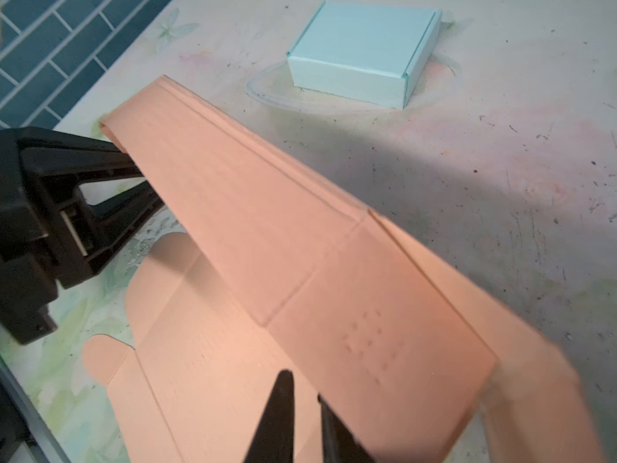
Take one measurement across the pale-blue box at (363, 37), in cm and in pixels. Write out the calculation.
True size ≈ 11.2 cm
Edge pixels: (351, 98), (371, 4)
Apparent size = √((371 − 351)² + (98 − 4)²) = 96 px
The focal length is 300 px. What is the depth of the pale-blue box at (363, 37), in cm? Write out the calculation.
Distance from the camera = focal length × true size / apparent size = 300 × 11.2 / 96 = 35.0 cm
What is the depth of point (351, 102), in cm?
36.6
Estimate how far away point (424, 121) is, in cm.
32.9
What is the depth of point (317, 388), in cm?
6.8
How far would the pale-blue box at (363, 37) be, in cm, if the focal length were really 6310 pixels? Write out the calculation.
Distance from the camera = focal length × true size / apparent size = 6310 × 11.2 / 96 = 736.2 cm
